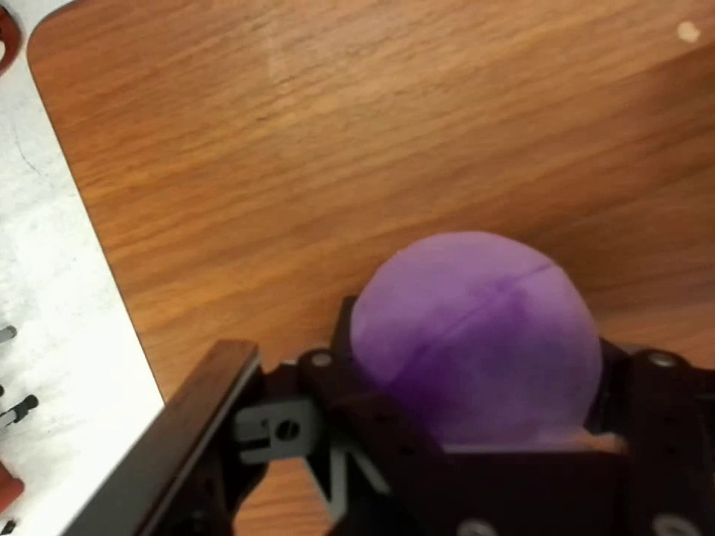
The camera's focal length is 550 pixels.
the toy at (474, 334) camera distance: 0.116m
camera-to-pixel (629, 371) distance: 0.113m
depth to pixel (239, 132): 0.176m
